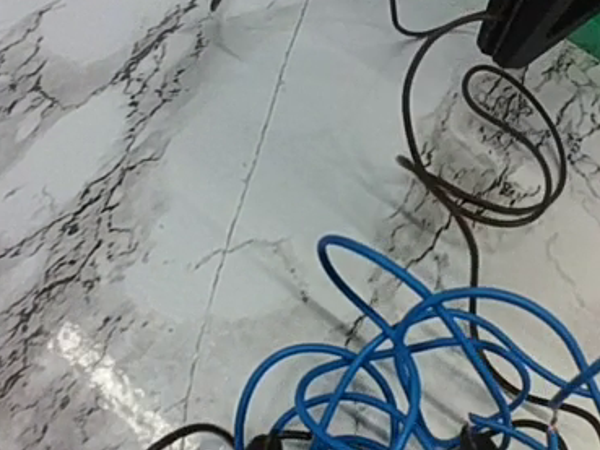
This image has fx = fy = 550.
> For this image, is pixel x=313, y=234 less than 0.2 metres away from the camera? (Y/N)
Y
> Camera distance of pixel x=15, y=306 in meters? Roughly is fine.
Roughly 0.12 metres
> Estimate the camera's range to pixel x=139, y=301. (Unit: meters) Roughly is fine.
Roughly 0.13 metres
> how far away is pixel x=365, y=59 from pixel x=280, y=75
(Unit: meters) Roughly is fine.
Roughly 0.03 metres
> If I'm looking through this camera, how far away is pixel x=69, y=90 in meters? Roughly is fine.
Roughly 0.16 metres
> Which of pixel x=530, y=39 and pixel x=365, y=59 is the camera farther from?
Pixel x=365, y=59
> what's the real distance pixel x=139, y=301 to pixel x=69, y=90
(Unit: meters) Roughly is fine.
Roughly 0.08 metres
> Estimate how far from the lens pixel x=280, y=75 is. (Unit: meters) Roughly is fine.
Roughly 0.17 metres
